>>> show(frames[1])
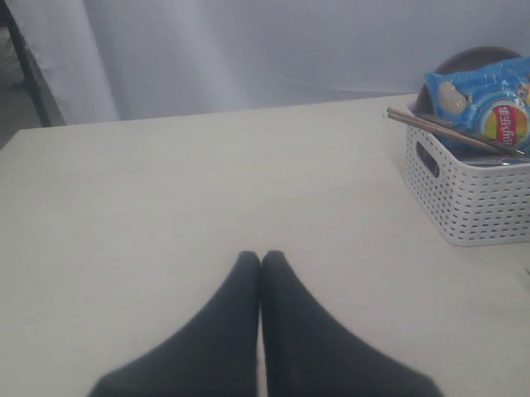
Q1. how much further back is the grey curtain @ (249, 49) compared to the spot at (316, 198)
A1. 23.3 cm

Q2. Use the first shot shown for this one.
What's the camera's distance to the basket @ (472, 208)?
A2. 35.6 cm

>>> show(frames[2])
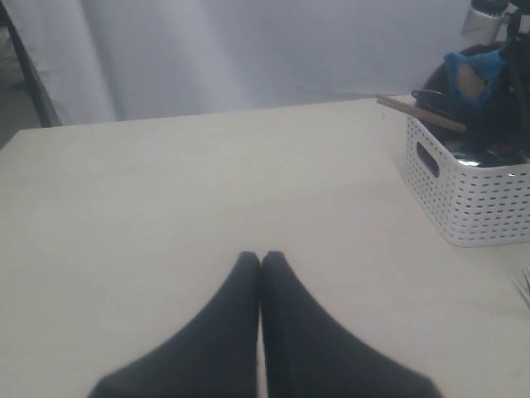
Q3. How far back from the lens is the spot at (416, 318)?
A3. 33.6 cm

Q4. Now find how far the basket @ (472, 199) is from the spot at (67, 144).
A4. 57.6 cm

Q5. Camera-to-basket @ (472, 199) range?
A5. 35.1 cm

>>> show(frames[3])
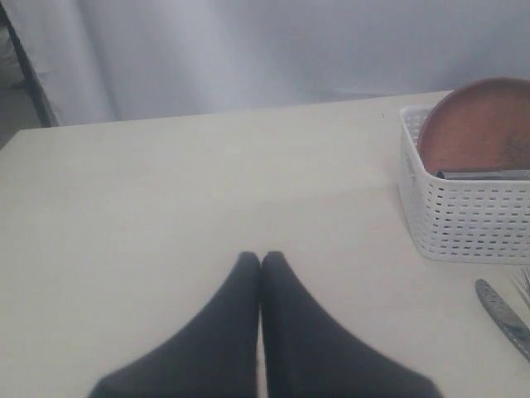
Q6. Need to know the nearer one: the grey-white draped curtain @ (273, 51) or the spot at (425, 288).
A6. the spot at (425, 288)

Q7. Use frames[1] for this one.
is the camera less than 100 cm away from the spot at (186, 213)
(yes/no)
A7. yes

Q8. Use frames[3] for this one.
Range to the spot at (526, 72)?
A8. 79.1 cm

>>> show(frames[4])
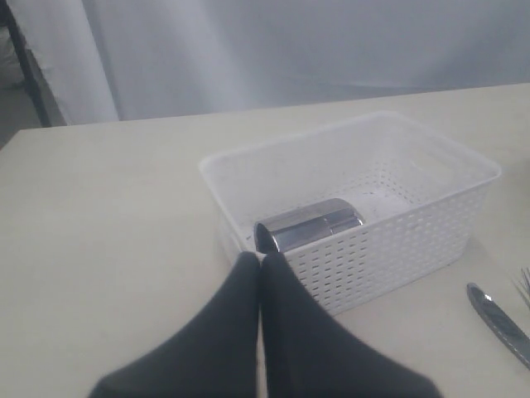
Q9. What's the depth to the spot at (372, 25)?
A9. 75.5 cm

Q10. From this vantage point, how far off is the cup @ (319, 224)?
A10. 35.6 cm

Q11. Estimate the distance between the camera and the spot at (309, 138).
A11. 40.3 cm

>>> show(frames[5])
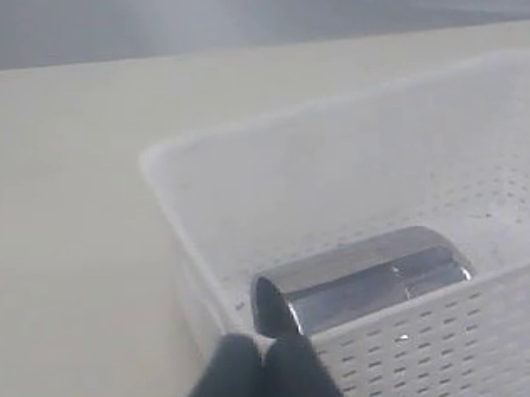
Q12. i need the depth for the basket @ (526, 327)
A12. 30.8 cm

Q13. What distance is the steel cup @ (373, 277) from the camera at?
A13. 35.7 cm

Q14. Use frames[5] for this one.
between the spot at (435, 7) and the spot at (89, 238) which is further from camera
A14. the spot at (435, 7)

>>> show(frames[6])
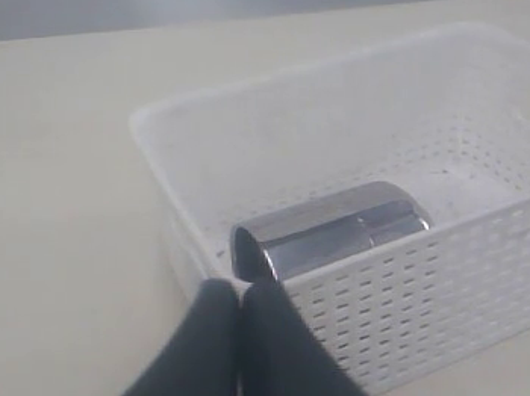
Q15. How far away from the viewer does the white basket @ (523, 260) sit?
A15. 32.3 cm

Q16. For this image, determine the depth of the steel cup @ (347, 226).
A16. 35.1 cm

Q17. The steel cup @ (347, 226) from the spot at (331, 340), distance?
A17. 7.3 cm

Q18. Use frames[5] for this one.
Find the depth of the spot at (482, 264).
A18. 42.7 cm

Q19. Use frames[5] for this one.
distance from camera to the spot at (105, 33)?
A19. 75.3 cm

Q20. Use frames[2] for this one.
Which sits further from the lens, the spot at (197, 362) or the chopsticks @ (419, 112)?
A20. the chopsticks @ (419, 112)

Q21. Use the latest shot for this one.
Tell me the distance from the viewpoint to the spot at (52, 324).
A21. 37.7 cm

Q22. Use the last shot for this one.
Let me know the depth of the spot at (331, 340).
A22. 29.3 cm

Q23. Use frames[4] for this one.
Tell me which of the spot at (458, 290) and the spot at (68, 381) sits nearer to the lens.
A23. the spot at (68, 381)

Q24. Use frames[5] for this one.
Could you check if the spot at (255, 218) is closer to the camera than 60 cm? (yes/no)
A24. yes

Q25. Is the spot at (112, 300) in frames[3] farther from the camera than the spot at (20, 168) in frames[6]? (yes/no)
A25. no

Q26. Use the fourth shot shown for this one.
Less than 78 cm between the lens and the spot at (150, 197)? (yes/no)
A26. yes

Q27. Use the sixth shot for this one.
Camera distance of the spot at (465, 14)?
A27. 65.5 cm

